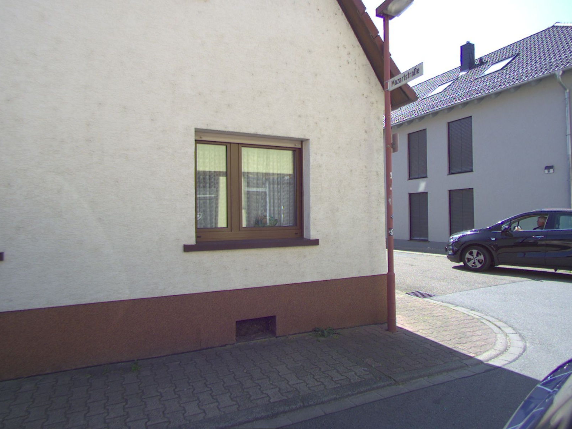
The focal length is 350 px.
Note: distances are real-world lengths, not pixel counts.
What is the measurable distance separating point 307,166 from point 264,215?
875 millimetres

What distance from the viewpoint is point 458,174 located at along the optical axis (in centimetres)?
1553

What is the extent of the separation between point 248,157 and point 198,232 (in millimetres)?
1265

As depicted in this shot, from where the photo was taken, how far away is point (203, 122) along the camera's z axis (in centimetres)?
411

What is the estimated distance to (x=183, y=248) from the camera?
3976mm

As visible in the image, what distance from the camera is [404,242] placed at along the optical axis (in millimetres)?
18190

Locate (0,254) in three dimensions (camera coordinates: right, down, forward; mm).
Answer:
(-2640, 360, 3124)

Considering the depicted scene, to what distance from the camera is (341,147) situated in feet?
16.6

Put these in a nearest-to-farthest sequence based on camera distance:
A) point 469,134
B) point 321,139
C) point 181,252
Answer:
point 181,252 → point 321,139 → point 469,134

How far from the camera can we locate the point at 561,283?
7.99m

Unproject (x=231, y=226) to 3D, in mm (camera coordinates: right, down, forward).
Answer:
(-704, 152, 4485)

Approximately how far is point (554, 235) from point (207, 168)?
848cm

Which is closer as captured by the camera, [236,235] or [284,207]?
[236,235]

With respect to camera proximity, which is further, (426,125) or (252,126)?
(426,125)

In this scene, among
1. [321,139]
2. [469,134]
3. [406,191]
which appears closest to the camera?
[321,139]

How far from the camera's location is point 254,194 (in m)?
4.89

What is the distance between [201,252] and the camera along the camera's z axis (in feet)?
13.3

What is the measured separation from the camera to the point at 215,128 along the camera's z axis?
4.17m

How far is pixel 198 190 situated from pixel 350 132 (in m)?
2.32

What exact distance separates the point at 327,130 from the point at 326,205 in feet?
3.24

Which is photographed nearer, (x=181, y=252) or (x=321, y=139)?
(x=181, y=252)

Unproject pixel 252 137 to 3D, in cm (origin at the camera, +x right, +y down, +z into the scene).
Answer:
(-44, -96, 460)

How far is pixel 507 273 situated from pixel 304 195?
23.0 feet
